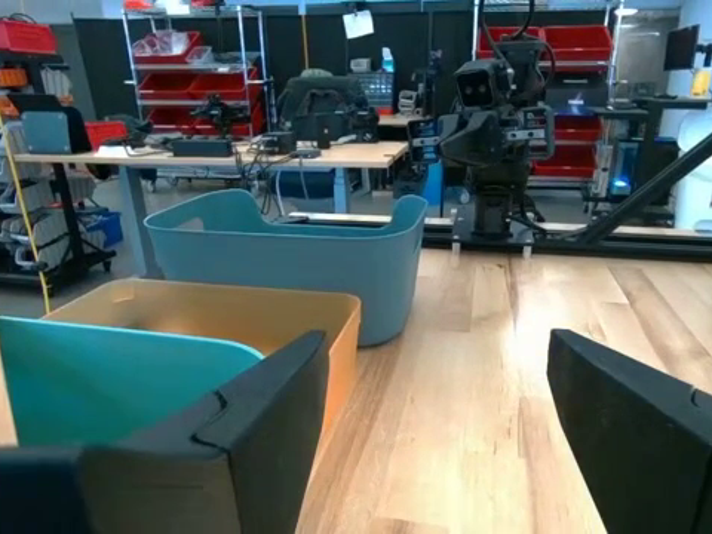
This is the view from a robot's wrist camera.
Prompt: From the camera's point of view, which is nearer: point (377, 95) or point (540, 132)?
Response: Point (540, 132).

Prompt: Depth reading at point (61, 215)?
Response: About 2.89 m.

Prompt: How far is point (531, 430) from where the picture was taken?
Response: About 0.35 m.

